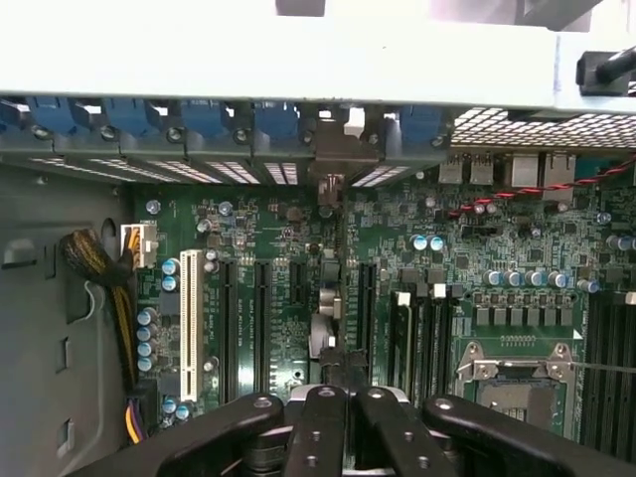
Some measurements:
**I'd like the distance from the camera to the point at (619, 48). Measure in cm. Format: JSON**
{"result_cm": 8.4}

**How far does the camera sit from the point at (603, 300), in cm? Format: JSON**
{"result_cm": 23.6}

**what is distance of the point at (459, 265) to the camera
Measure in cm. Format: JSON**
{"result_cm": 23.6}

**how far away is the point at (127, 44) from the camera in this shot
Measure in cm. Format: JSON**
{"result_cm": 7.7}

